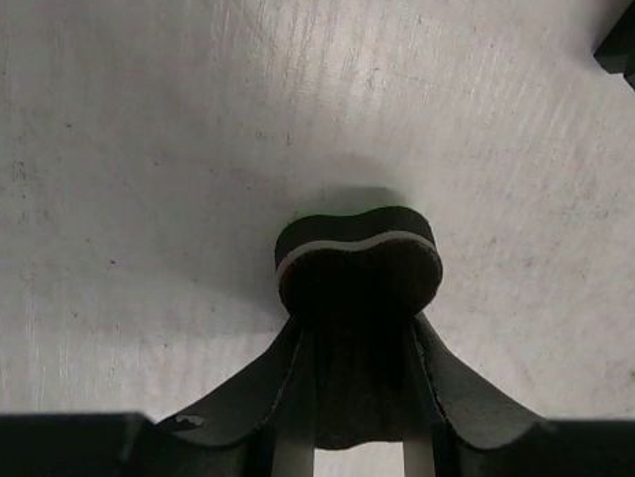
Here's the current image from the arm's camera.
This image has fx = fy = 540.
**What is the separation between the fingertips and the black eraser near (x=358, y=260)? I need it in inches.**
1.2 inches.

